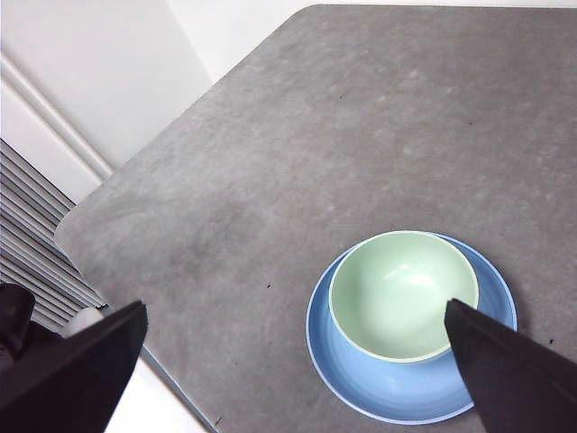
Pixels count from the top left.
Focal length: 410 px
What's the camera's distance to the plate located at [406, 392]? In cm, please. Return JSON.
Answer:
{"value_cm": 37.4}
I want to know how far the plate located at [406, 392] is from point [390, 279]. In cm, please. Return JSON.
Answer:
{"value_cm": 11.6}
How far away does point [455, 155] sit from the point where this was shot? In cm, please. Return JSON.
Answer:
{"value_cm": 53.2}
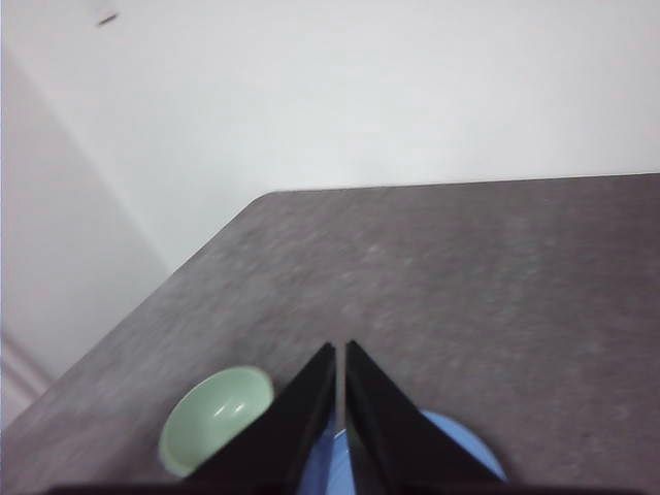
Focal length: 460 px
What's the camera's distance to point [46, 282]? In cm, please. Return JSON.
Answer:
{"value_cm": 131.3}
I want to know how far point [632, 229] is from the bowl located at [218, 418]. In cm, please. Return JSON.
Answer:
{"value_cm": 58.5}
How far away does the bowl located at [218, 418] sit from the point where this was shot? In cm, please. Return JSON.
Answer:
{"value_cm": 59.3}
